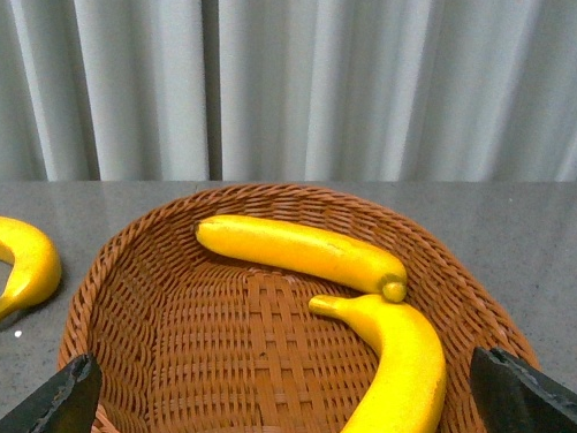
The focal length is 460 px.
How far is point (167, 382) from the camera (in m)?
0.292
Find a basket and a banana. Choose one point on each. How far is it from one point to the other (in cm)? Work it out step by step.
Basket: at (232, 386), depth ≈ 29.3 cm
Banana: at (5, 238), depth ≈ 41.9 cm
Offset across the image ≈ 23.2 cm
Depth offset = 41.9 - 29.3 = 12.6 cm
Distance = √(offset across the image² + depth offset²) = √(23.2² + 12.6²) = 26.4 cm
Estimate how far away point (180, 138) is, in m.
0.627
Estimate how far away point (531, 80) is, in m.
0.598
